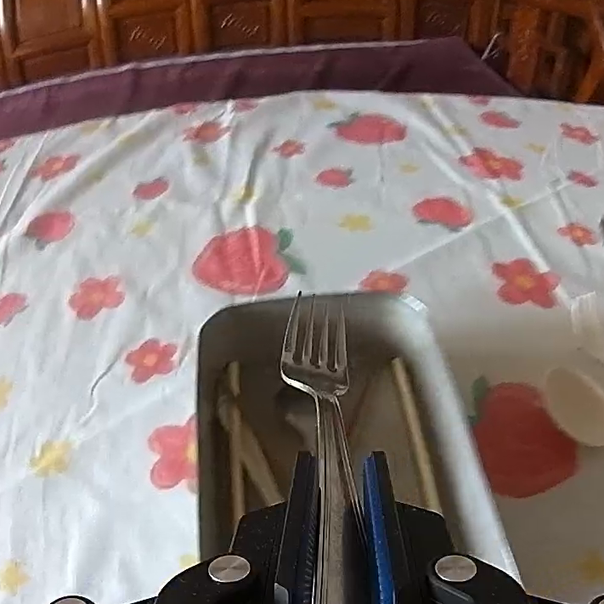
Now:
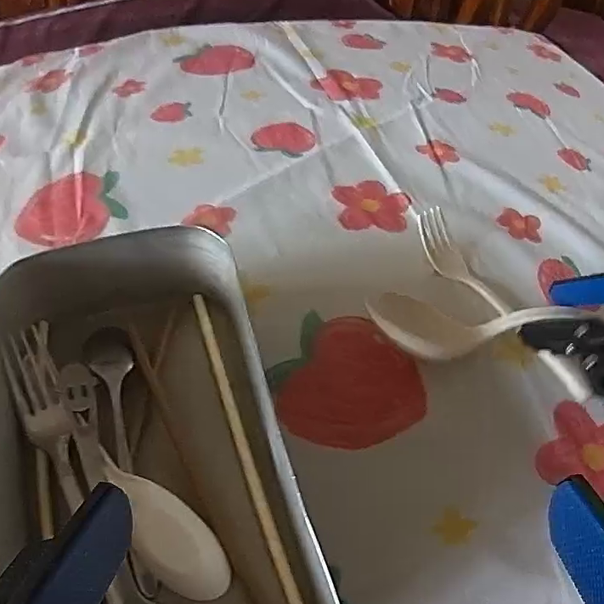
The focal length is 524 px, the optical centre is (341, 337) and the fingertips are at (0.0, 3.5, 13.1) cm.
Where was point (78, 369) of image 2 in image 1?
[270, 416]
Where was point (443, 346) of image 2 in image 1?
[596, 417]
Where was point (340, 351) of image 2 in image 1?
[504, 413]
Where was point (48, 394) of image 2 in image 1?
[242, 434]
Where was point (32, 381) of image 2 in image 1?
[228, 421]
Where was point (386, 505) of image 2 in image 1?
[543, 546]
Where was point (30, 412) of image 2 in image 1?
[227, 448]
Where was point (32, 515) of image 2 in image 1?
[224, 536]
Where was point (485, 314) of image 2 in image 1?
out of view
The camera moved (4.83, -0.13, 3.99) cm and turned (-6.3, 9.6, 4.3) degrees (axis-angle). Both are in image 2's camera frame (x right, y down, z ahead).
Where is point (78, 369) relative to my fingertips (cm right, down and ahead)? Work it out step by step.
Same point in image 1: (270, 416)
Lens distortion: too large to triangulate
Depth ~ 22.8 cm
Right of the camera ~ -12.6 cm
Down from the camera ~ 1.5 cm
Offset = (right, down, depth) - fingertips = (-12.6, 1.5, 22.8) - (0.0, 3.5, 13.1) = (-12.6, -2.0, 9.7) cm
Is that point where the fingertips would close? no
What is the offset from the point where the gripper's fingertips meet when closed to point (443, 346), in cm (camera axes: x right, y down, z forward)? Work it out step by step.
Same point in image 1: (596, 417)
Lens distortion: too large to triangulate
Depth ~ 27.2 cm
Right of the camera = (x - centre x) * depth / focal length = (443 - 341) * 27.2 / 524 = 5.3 cm
Down from the camera = (y - centre y) * depth / focal length = (346 - 337) * 27.2 / 524 = 0.5 cm
Offset = (right, down, depth) - fingertips = (5.3, 0.5, 27.2) - (0.0, 3.5, 13.1) = (5.3, -3.0, 14.1) cm
Is that point where the fingertips would close? no
